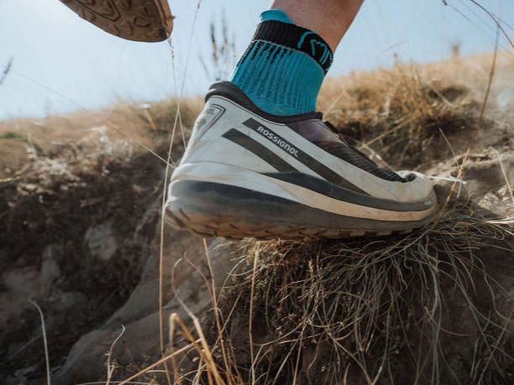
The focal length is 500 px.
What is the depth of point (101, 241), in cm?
89.6
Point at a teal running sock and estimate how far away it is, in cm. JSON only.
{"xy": [283, 66], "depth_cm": 53.5}
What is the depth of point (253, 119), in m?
0.501
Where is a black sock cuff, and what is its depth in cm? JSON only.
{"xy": [296, 40], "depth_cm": 53.3}
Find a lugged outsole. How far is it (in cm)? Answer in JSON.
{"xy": [268, 217], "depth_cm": 46.2}
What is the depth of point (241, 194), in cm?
45.6
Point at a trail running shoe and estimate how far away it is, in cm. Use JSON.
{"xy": [286, 178], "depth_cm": 48.5}
